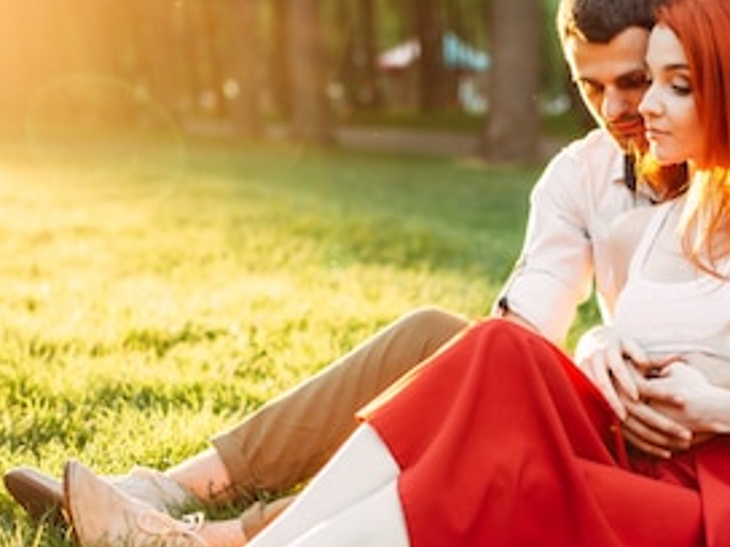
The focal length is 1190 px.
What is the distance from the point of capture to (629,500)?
2439 mm

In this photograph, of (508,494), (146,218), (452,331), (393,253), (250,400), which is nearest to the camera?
(508,494)

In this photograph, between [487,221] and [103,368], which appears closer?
[103,368]

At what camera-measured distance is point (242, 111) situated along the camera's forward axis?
84.2 ft

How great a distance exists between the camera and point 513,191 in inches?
579

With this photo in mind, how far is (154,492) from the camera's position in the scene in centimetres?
345

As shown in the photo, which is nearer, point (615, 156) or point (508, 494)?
point (508, 494)

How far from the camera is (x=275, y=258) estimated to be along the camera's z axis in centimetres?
852

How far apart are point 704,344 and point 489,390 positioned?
0.69 metres

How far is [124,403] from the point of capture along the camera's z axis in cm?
474

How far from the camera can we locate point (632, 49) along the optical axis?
3300 mm

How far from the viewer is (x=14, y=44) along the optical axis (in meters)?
33.6

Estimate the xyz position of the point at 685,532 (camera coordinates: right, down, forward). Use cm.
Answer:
(69, 56, 249)

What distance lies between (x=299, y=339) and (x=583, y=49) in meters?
2.79

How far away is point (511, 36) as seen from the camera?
17.6 metres

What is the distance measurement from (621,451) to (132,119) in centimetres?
2913

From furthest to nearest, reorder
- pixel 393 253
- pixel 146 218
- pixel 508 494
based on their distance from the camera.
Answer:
1. pixel 146 218
2. pixel 393 253
3. pixel 508 494

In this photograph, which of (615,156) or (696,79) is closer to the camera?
(696,79)

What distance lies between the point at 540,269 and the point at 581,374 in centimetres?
111

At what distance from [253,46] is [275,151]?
12.4ft

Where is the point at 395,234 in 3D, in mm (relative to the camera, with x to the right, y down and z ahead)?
(262, -314, 9789)

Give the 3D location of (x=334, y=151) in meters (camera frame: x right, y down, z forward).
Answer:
(-0.53, -2.22, 22.23)

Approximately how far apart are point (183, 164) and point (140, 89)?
16102 millimetres
